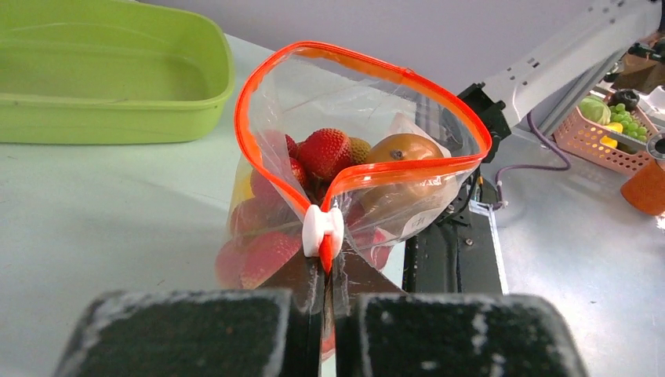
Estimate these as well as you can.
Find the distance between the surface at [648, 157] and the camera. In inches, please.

~28.1 inches

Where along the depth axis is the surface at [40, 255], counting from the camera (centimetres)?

~31.0 centimetres

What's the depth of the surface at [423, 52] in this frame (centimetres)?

~73.4 centimetres

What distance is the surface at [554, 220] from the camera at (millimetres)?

~568 millimetres

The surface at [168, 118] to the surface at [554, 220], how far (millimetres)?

~612 millimetres

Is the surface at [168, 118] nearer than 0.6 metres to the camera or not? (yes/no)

yes

